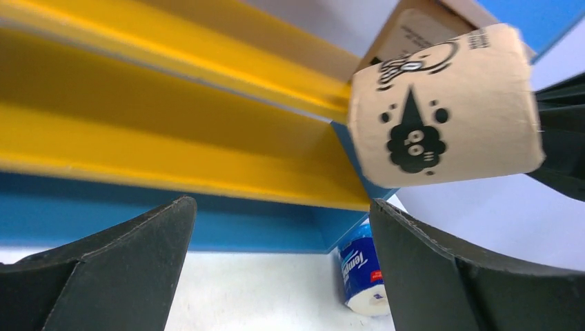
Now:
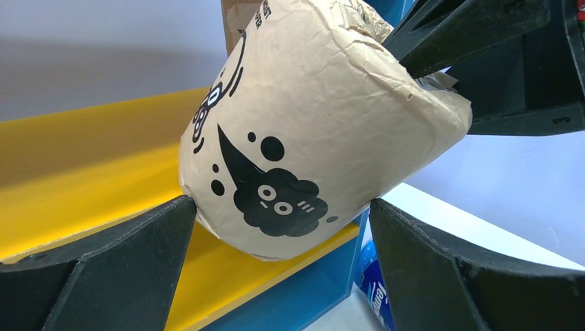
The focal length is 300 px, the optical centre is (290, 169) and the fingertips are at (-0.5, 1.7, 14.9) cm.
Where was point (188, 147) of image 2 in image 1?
[371, 83]
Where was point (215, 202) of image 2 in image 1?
[374, 124]
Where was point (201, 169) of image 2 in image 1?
[380, 102]
